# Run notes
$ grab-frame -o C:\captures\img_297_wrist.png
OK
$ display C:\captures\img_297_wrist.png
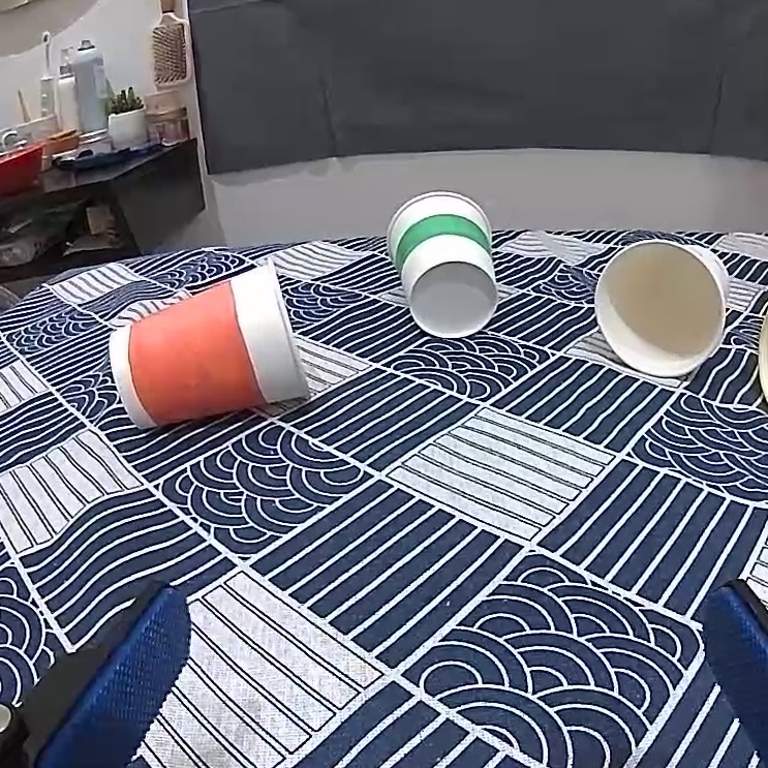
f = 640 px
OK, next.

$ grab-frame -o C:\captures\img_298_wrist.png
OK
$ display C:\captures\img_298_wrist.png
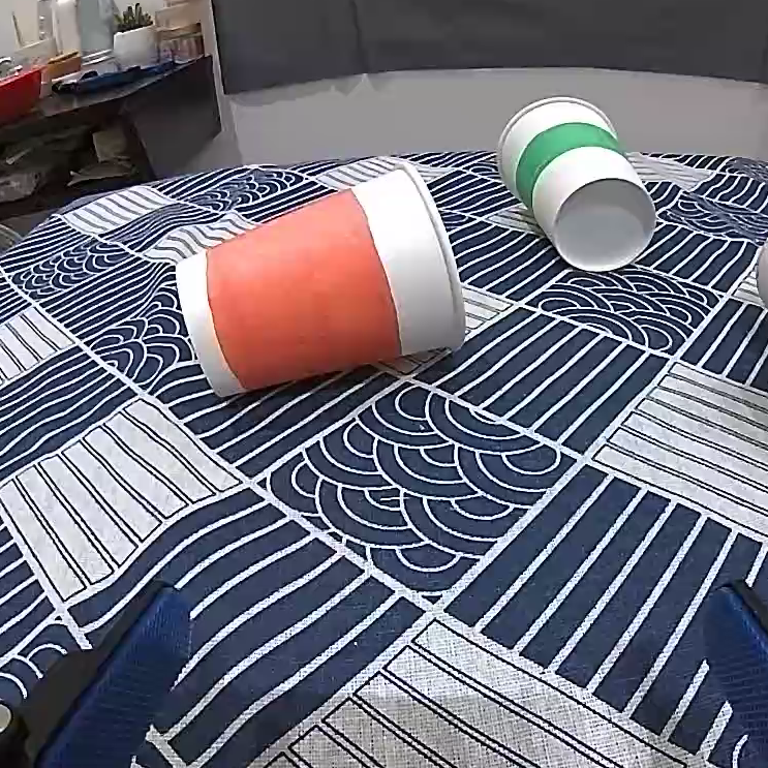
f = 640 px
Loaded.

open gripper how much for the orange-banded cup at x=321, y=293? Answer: 0.059 meters wide.
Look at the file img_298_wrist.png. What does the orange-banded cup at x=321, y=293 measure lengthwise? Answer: Roughly 0.091 meters.
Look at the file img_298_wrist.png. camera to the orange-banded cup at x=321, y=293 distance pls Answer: 0.201 meters, roughly.
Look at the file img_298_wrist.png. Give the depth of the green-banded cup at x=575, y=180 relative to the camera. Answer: 0.278 meters.
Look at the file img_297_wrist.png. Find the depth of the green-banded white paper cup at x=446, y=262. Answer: Somewhere near 0.357 meters.
